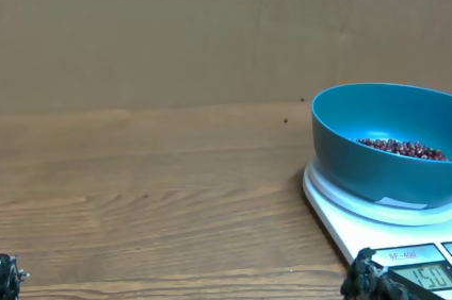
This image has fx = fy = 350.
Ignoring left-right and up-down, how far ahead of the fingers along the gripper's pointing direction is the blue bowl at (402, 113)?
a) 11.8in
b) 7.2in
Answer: a
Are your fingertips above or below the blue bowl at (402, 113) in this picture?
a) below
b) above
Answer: a
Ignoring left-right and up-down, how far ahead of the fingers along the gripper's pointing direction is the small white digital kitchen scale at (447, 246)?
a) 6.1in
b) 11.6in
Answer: a
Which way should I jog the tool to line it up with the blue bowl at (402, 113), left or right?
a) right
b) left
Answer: a
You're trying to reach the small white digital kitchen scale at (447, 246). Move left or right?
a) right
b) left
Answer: a
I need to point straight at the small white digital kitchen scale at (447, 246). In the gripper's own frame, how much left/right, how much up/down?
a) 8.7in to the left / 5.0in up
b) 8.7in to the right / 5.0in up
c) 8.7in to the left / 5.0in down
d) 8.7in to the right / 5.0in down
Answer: d
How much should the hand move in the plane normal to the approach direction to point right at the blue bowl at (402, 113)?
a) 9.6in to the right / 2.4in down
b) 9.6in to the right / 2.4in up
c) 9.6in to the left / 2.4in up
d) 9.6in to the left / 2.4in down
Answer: a
